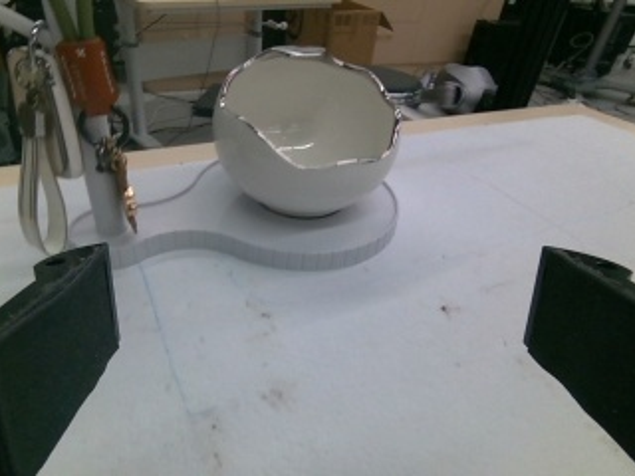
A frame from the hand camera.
Work out how far point (330, 70) is from point (449, 102).
(a) 118.4 centimeters
(b) 413.3 centimeters
(c) 221.2 centimeters
Answer:
(c)
the depth at point (330, 70)?
(a) 63.9 centimeters
(b) 119.6 centimeters
(c) 34.1 centimeters
Answer:
(c)
depth of point (501, 227)
(a) 74.5 centimeters
(b) 18.9 centimeters
(c) 37.5 centimeters
Answer:
(c)
Which of the two, point (28, 22) or point (608, 100), is further from the camera?
(a) point (28, 22)
(b) point (608, 100)
Answer:
(b)
Quick check: how far is point (501, 227) from point (28, 22)?
(a) 35.7 centimeters
(b) 67.1 centimeters
Answer:
(a)
the camera and point (449, 102) less than 95 centimeters apart?
(a) No
(b) Yes
Answer:
(a)
